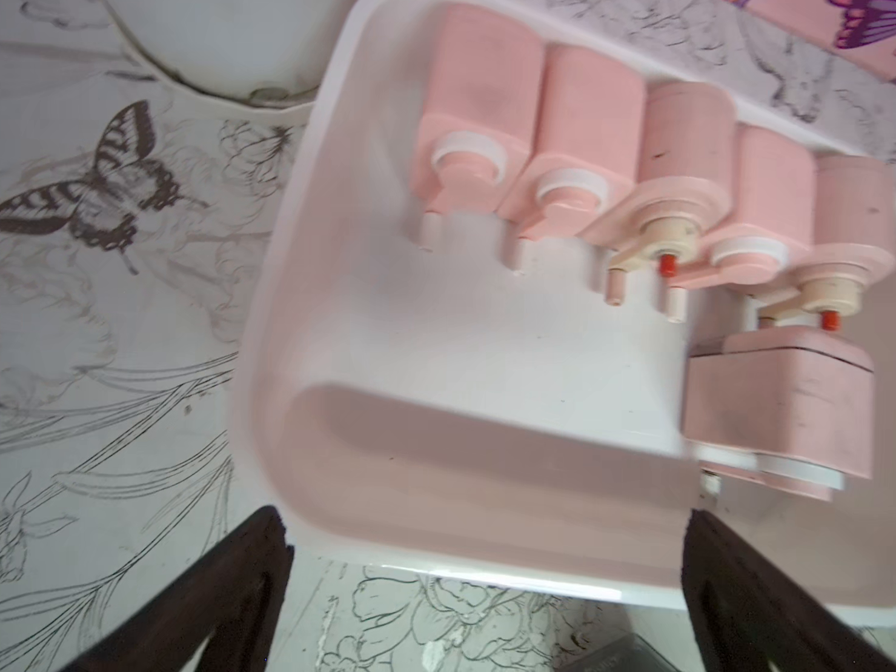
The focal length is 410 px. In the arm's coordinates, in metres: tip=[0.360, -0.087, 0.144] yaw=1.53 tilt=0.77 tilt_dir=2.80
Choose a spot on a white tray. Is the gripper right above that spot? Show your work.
White tray: pixel (454, 423)
Where the gripper would land: (417, 467)
Offset right in the picture ≈ 0.020 m
Offset up in the picture ≈ 0.021 m
Picture right, in the arm's axes = (cos(yaw), sin(yaw)) = (cos(1.53), sin(1.53)) = (0.041, 0.999)
Picture up, in the arm's axes = (-sin(yaw), cos(yaw)) = (-0.999, 0.041)
Move = offset right × picture right + offset up × picture up = 0.020 × (0.041, 0.999) + 0.021 × (-0.999, 0.041) = (-0.020, 0.021) m
Target = tip + move = (0.360, -0.087) + (-0.020, 0.021) = (0.340, -0.066) m
Distance to move = √((-0.020)² + 0.021²) = 0.029 m
Lined up (within 0.02 m)? 0.029 ≥ 0.02, so no
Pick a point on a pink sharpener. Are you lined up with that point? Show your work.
Pink sharpener: pixel (778, 400)
Where the gripper would land: (417, 467)
Offset right in the picture ≈ 0.169 m
Offset up in the picture ≈ 0.032 m
Picture right, in the arm's axes = (cos(yaw), sin(yaw)) = (cos(1.53), sin(1.53)) = (0.041, 0.999)
Picture up, in the arm's axes = (-sin(yaw), cos(yaw)) = (-0.999, 0.041)
Move = offset right × picture right + offset up × picture up = 0.169 × (0.041, 0.999) + 0.032 × (-0.999, 0.041) = (-0.025, 0.170) m
Target = tip + move = (0.360, -0.087) + (-0.025, 0.170) = (0.335, 0.083) m
Distance to move = √((-0.025)² + 0.170²) = 0.172 m
Lined up (within 0.02 m)? 0.172 ≥ 0.02, so no
